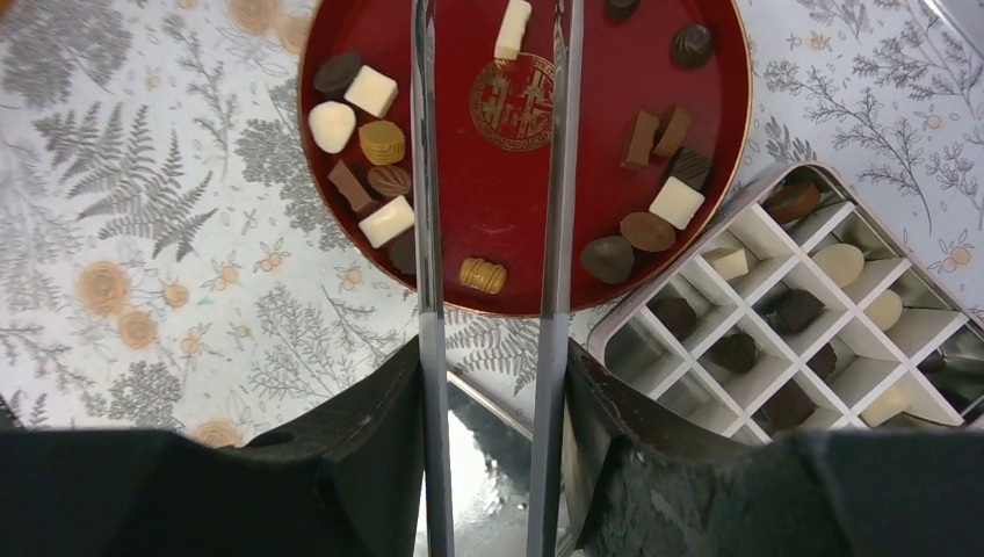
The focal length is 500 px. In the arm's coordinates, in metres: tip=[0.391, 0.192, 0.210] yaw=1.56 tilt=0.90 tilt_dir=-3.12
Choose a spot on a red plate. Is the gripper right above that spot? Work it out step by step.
Red plate: at (493, 103)
Going straight down, the gripper lands at: (509, 317)
Gap right in the image ≈ -0.011 m
Gap up in the image ≈ 0.150 m
Image right, in the arm's axes = (cos(yaw), sin(yaw)) = (cos(1.56), sin(1.56)) = (0.011, 1.000)
Image up, in the arm's axes = (-sin(yaw), cos(yaw)) = (-1.000, 0.011)
Move = gap right × image right + gap up × image up = -0.011 × (0.011, 1.000) + 0.150 × (-1.000, 0.011) = (-0.150, -0.009) m
Target = tip + move = (0.391, 0.192) + (-0.150, -0.009) = (0.241, 0.183) m
Distance to move = √((-0.150)² + (-0.009)²) = 0.150 m
Lined up (within 0.02 m)? 0.150 ≥ 0.02, so no
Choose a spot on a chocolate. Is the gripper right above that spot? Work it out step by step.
Chocolate: at (646, 231)
Going straight down, the gripper lands at: (509, 317)
Gap right in the image ≈ 0.090 m
Gap up in the image ≈ 0.056 m
Image right, in the arm's axes = (cos(yaw), sin(yaw)) = (cos(1.56), sin(1.56)) = (0.011, 1.000)
Image up, in the arm's axes = (-sin(yaw), cos(yaw)) = (-1.000, 0.011)
Move = gap right × image right + gap up × image up = 0.090 × (0.011, 1.000) + 0.056 × (-1.000, 0.011) = (-0.055, 0.091) m
Target = tip + move = (0.391, 0.192) + (-0.055, 0.091) = (0.336, 0.283) m
Distance to move = √((-0.055)² + 0.091²) = 0.106 m
Lined up (within 0.02 m)? 0.106 ≥ 0.02, so no
